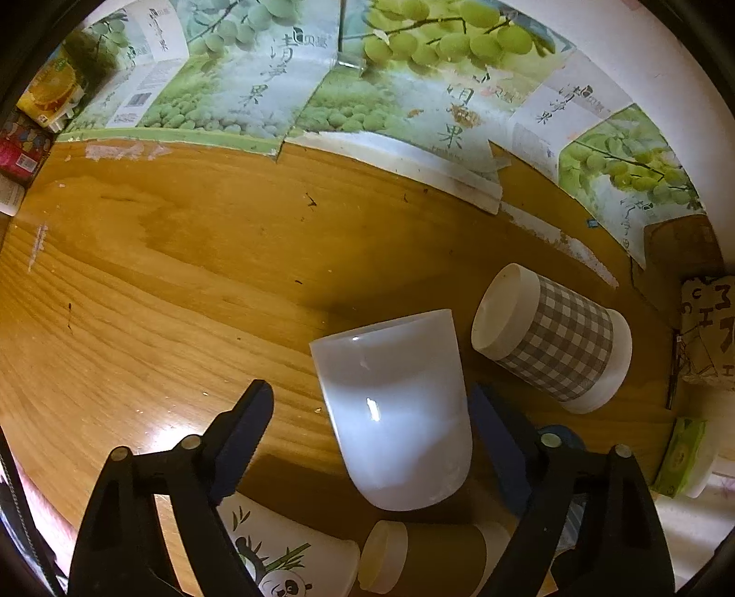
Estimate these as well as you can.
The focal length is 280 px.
Tell me if the spot at (459, 147) is beyond 37cm from the camera. no
depth check: the spot at (510, 425) vs the spot at (331, 130), which is farther the spot at (331, 130)
The spot at (599, 274) or the spot at (307, 140), which one's closer? Should be the spot at (307, 140).
